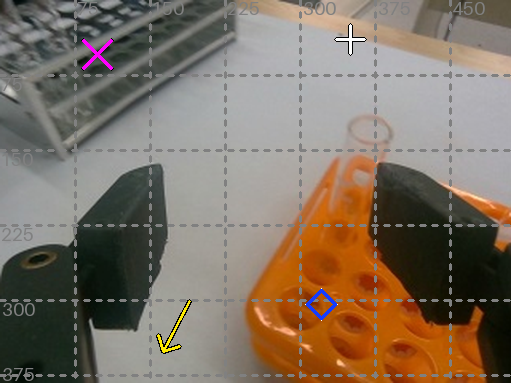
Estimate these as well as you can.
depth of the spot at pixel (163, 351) 177 millimeters
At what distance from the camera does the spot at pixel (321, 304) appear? 147 millimeters
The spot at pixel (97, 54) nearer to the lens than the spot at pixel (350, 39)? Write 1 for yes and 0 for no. 1
